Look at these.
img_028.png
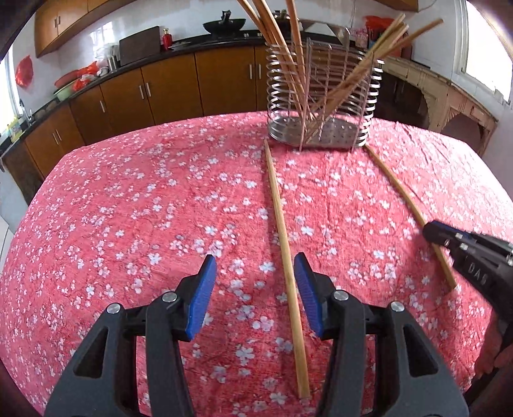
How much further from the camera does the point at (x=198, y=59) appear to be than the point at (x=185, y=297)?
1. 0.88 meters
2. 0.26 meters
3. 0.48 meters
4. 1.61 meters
1. 0.88 meters

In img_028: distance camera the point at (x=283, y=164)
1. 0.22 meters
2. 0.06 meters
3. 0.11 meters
1. 0.22 meters

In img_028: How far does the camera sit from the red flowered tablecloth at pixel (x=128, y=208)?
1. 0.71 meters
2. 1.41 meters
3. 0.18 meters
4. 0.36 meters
3. 0.18 meters

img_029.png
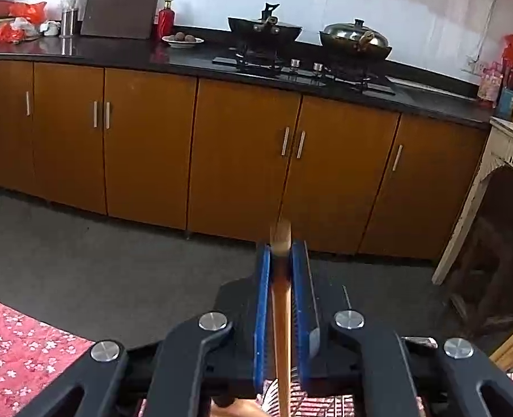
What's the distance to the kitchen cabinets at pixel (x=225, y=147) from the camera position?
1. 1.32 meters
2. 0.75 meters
1. 1.32 meters

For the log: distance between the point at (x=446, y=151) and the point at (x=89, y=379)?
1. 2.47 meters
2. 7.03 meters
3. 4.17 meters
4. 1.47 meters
4. 1.47 meters

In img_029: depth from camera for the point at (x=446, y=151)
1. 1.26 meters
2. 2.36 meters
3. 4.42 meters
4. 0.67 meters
1. 1.26 meters

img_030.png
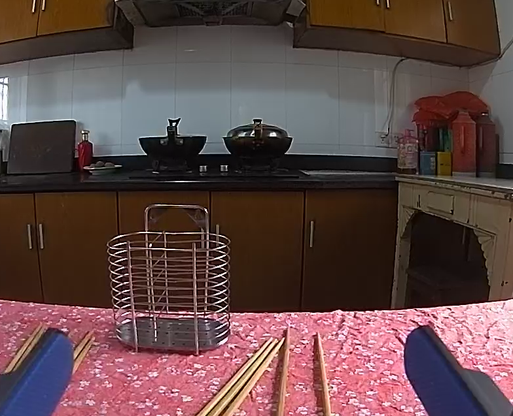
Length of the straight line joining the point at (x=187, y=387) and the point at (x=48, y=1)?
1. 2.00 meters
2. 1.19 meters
1. 2.00 meters

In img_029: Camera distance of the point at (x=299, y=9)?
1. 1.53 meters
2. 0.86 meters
1. 1.53 meters

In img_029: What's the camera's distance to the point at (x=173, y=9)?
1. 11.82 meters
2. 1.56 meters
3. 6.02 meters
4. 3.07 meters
2. 1.56 meters

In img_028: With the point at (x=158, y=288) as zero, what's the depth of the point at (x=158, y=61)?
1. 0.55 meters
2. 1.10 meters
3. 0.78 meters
3. 0.78 meters

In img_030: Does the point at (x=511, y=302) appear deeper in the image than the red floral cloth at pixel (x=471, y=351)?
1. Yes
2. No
1. Yes

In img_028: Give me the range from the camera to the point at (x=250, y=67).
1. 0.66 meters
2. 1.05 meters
2. 1.05 meters

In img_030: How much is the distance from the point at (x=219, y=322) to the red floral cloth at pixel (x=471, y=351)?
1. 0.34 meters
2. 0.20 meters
1. 0.34 meters

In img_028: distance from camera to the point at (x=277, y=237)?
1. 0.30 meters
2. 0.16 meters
2. 0.16 meters

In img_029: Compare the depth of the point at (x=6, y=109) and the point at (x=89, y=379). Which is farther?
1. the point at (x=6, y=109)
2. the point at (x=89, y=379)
1. the point at (x=6, y=109)

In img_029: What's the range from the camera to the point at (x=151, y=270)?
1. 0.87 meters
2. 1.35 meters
2. 1.35 meters

